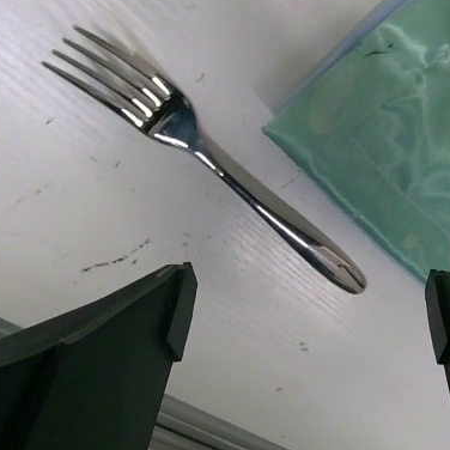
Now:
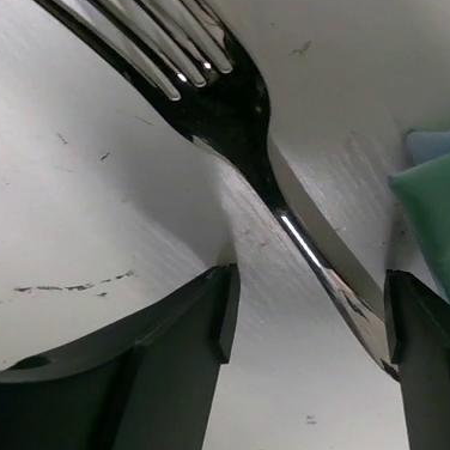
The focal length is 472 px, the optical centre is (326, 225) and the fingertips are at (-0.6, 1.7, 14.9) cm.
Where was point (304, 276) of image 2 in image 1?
[254, 217]
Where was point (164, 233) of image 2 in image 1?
[161, 208]
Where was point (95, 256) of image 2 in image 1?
[124, 234]
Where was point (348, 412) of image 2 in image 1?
[329, 333]
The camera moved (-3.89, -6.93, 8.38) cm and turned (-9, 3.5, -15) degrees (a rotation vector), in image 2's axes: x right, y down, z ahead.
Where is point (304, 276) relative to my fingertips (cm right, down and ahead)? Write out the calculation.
Match in image 1: (254, 217)
Lens distortion: small
Without the rotation = (254, 217) rotated by (9, -3.5, 15) degrees = (237, 119)
Shift in y = 119 - 276 = -157 px
Pixels from centre = 119 - 225 = -106 px
Depth = (focal length × move down - pixels from centre × move ahead) / shift = (472 × (-6.93) - (-106) × 8.38) / (-157) = (-3270.96 - (-888.28)) / (-157) = -2382.68 / (-157) = 15.2 cm
Right of the camera = (x - centre x) × depth / focal length = (304 - 326) × 15.2 / 472 = -0.7 cm
Down from the camera = (y - centre y) × depth / focal length = (276 - 225) × 15.2 / 472 = 1.6 cm
Offset = (right, down, depth) - fingertips = (-0.7, 1.6, 15.2) - (-0.6, 1.7, 14.9) = (-0.1, -0.1, 0.3) cm
Between the fingers? yes
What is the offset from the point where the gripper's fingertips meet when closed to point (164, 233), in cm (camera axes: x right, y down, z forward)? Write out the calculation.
Match in image 1: (161, 208)
Lens distortion: small
Without the rotation = (161, 208) rotated by (9, -3.5, 15) degrees = (144, 84)
Shift in y = 84 - 233 = -149 px
Pixels from centre = 84 - 225 = -141 px
Depth = (focal length × move down - pixels from centre × move ahead) / shift = (472 × (-6.93) - (-141) × 8.38) / (-149) = (-3270.96 - (-1181.58)) / (-149) = -2089.38 / (-149) = 14.0 cm
Right of the camera = (x - centre x) × depth / focal length = (164 - 326) × 14.0 / 472 = -4.8 cm
Down from the camera = (y - centre y) × depth / focal length = (233 - 225) × 14.0 / 472 = 0.2 cm
Offset = (right, down, depth) - fingertips = (-4.8, 0.2, 14.0) - (-0.6, 1.7, 14.9) = (-4.2, -1.5, -0.9) cm
Between the fingers? maybe
